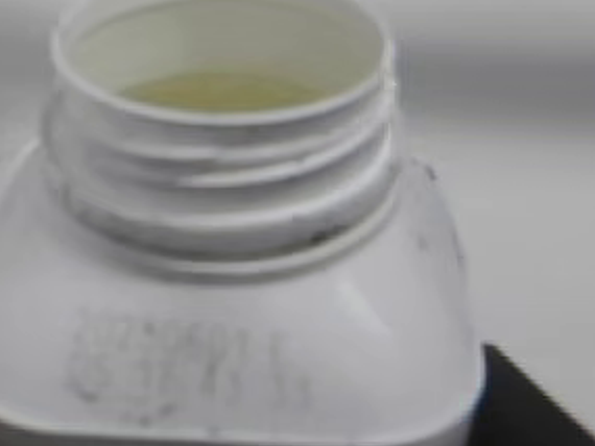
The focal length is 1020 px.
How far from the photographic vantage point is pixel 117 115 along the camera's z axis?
92 millimetres

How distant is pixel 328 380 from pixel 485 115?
23.8cm

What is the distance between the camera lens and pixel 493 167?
0.997 feet

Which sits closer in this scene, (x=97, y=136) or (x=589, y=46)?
(x=97, y=136)

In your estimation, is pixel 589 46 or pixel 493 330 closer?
pixel 493 330

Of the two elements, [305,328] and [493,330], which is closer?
[305,328]

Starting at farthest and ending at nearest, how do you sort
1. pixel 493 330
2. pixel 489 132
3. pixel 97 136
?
1. pixel 489 132
2. pixel 493 330
3. pixel 97 136

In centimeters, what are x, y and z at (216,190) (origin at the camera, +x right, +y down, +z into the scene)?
(-0.7, -0.3, 9.5)

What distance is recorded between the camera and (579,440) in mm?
100

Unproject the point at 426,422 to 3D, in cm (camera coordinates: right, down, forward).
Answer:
(1.2, 1.9, 10.4)

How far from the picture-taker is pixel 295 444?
3.88 inches

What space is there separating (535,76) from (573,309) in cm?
11.2

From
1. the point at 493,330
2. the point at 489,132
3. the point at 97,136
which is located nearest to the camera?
the point at 97,136

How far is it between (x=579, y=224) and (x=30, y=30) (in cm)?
19.8

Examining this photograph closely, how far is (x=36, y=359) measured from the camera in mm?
99

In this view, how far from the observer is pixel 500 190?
0.296m

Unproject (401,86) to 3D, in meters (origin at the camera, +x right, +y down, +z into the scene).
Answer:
(0.034, -0.045, 0.338)

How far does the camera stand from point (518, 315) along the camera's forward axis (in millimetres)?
256

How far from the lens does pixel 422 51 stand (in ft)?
1.174

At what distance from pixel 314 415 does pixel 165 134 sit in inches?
1.17

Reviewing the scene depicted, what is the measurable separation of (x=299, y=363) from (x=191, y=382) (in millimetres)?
10

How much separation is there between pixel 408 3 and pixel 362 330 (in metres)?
0.301

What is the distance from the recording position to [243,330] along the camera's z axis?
0.099m
